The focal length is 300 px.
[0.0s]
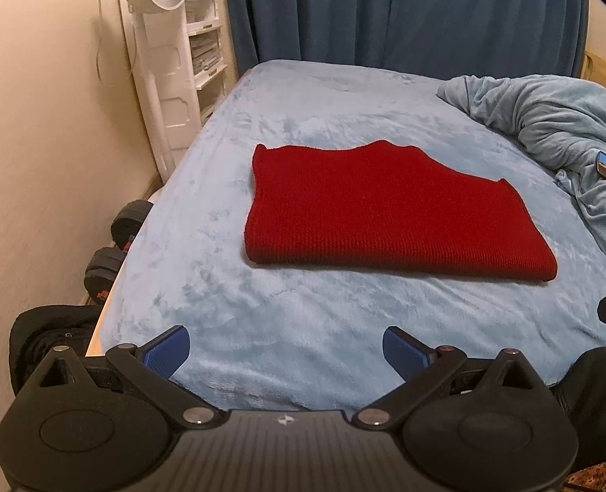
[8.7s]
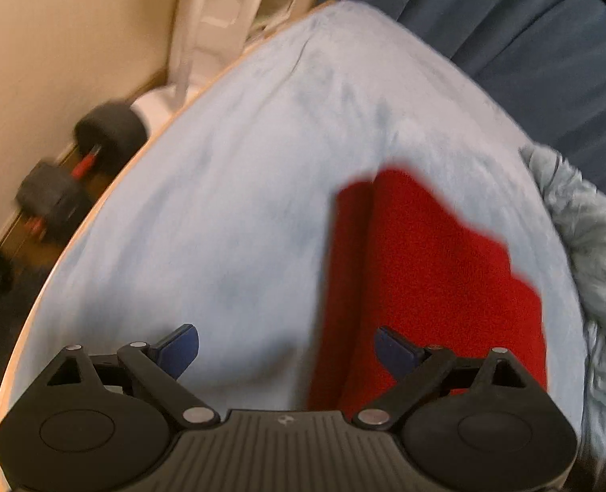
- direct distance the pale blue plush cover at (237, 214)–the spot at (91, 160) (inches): 23
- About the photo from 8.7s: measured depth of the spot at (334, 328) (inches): 8
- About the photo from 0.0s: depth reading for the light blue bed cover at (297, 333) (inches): 12
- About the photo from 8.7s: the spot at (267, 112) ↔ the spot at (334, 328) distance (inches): 10
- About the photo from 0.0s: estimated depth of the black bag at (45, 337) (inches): 14
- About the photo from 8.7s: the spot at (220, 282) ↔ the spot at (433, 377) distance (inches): 6
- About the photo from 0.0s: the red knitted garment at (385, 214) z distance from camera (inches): 16
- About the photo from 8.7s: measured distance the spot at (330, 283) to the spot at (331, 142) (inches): 7
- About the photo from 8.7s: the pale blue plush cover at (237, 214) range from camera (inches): 9
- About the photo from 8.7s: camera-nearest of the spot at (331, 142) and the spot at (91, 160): spot at (331, 142)
